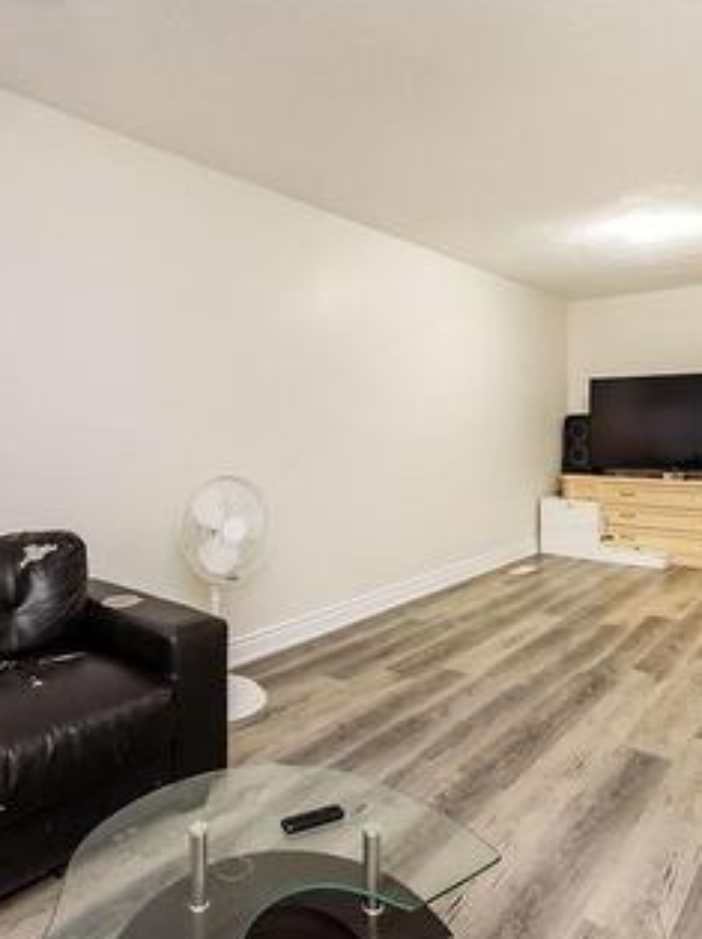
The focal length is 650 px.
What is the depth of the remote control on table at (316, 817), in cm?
136.3
